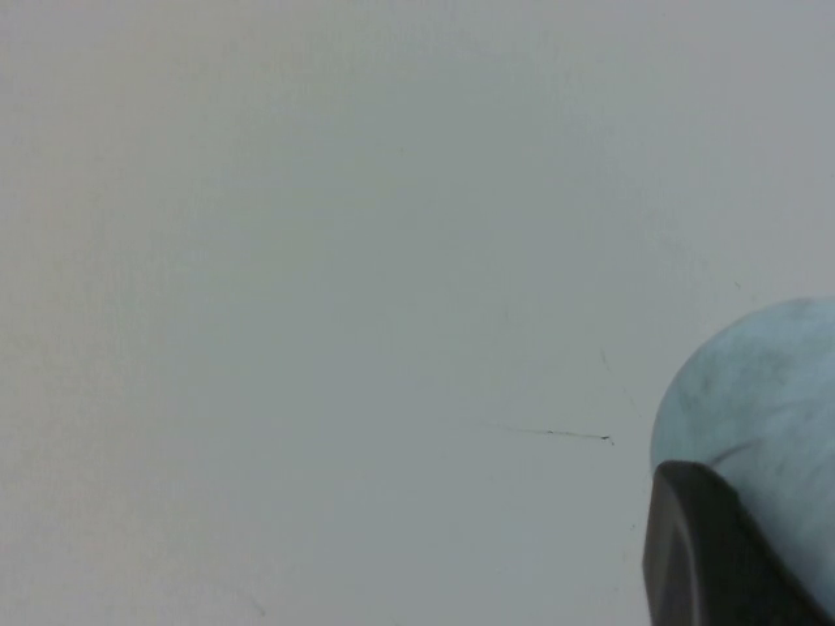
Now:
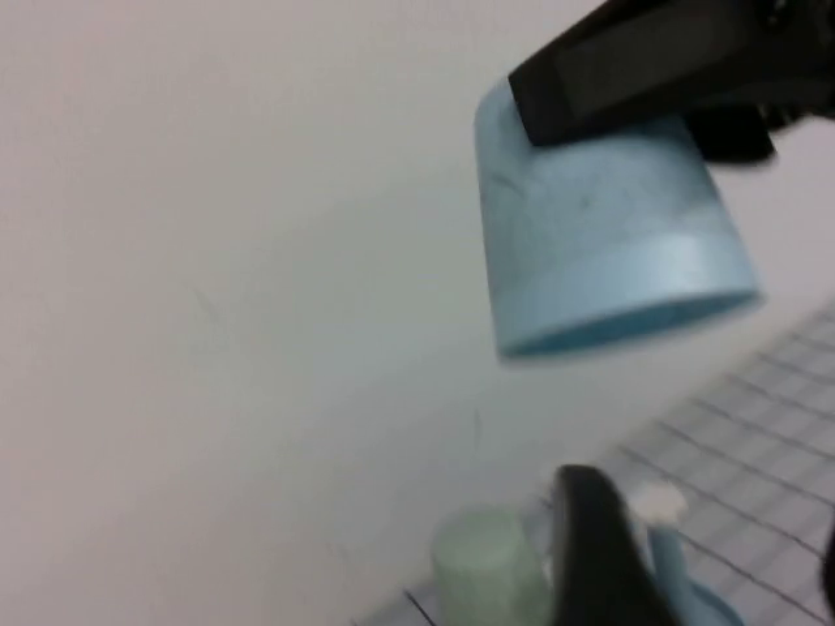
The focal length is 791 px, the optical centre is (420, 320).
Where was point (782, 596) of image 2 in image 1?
out of view
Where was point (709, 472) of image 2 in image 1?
out of view
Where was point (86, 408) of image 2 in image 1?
out of view
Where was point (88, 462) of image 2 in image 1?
out of view
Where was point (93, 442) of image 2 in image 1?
out of view
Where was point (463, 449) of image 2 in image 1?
out of view
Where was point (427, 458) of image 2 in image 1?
out of view
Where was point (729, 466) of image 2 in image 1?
out of view
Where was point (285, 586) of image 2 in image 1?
out of view
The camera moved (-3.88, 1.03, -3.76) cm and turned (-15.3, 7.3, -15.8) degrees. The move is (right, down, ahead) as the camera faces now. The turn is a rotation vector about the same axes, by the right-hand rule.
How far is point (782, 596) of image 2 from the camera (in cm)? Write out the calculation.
Match in image 1: out of view, so can't triangulate
Estimated depth ≈ 54.9 cm
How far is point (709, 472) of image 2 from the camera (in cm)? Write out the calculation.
Match in image 1: out of view, so can't triangulate
Estimated depth ≈ 68.3 cm
